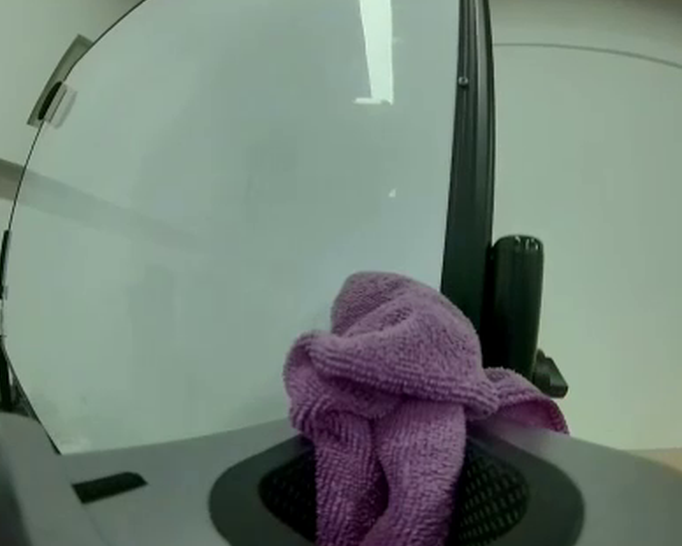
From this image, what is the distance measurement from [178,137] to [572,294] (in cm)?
82.2

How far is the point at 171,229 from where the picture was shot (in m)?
0.191

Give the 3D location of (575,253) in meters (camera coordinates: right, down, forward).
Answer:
(0.622, -0.057, 0.537)

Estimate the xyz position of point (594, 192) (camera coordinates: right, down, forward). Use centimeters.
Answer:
(70.7, -24.3, 52.3)

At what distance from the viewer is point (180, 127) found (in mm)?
204

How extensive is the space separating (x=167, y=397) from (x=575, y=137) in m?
1.047

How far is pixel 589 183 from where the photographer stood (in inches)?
20.96

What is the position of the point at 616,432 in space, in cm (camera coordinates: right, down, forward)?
(70.3, 43.9, 39.9)

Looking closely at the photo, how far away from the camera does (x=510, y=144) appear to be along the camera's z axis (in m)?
0.657

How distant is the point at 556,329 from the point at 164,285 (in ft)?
2.555

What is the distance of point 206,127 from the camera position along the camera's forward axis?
20.1 centimetres

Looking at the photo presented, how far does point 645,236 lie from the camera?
0.435 m

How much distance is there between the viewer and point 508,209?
640 mm

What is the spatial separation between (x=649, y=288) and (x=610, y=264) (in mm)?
143

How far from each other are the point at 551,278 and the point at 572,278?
0.199 feet

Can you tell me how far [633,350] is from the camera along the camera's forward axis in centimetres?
41.8

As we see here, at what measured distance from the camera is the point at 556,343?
52.8 centimetres
